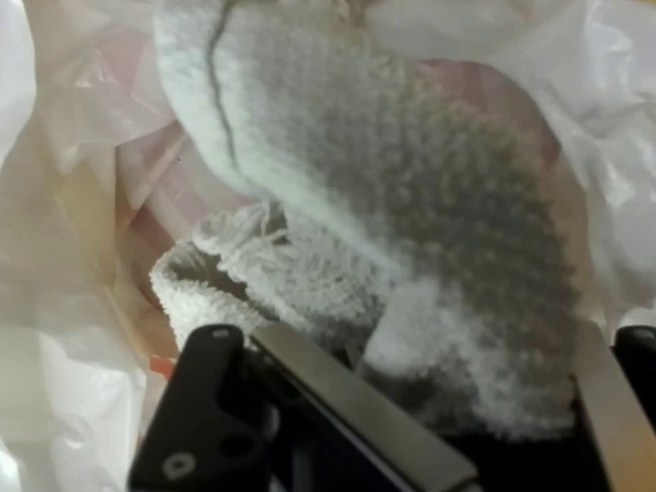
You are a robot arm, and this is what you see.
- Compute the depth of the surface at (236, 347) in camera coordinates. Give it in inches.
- Roughly 4.4 inches.
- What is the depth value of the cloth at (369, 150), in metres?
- Approximately 0.103 metres.
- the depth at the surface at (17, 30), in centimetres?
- Close to 17.0 centimetres.
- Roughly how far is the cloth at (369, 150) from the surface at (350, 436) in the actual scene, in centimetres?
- approx 5.5 centimetres
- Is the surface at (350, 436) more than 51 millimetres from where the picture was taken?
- yep
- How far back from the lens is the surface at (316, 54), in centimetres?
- Close to 11.0 centimetres.
